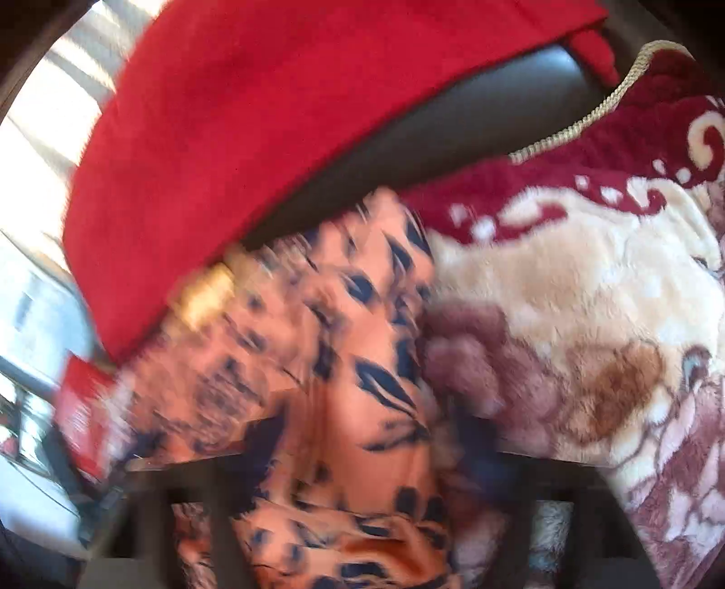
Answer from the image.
> Length of the straight line joining the spot at column 392, row 113 and the blanket near column 589, row 281? Roughly is fine. Write numbers in words.
twenty-five centimetres
> If you measured straight from the spot at column 465, row 127 to the spot at column 546, row 371 with a ruler, what would you get? Roughly is fine. Write numbers in words.
twenty-six centimetres
> Tell me the distance between the camera and the spot at column 437, row 169. Roughly is fine. Write numbers in words.
twenty-seven centimetres
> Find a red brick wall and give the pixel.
not in this picture
